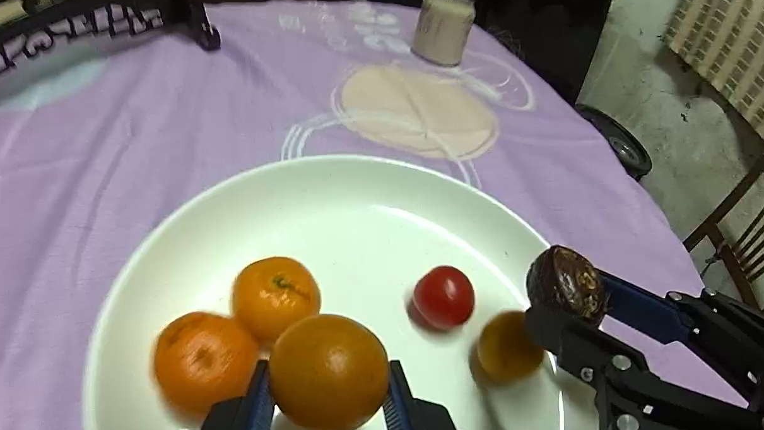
If a loop walks image rows from top to bottom, which of the dark brown wrinkled round fruit at (x=563, y=279) or the orange at (x=328, y=365) does it hit first?
A. the dark brown wrinkled round fruit
B. the orange

A

Which side edge of the image is the dark brown wrinkled round fruit at (x=563, y=279) not close to, left or right?
A. left
B. right

A

If you cropped inward from the left edge of this photo, which would be cut off first, the dark brown wrinkled round fruit at (x=563, y=279) or the cherry tomato at (x=444, y=293)?
A. the dark brown wrinkled round fruit
B. the cherry tomato

B

If someone said the orange at (x=328, y=365) is to the right of the cherry tomato at (x=444, y=293) in this photo, would they be wrong?
A. no
B. yes

B

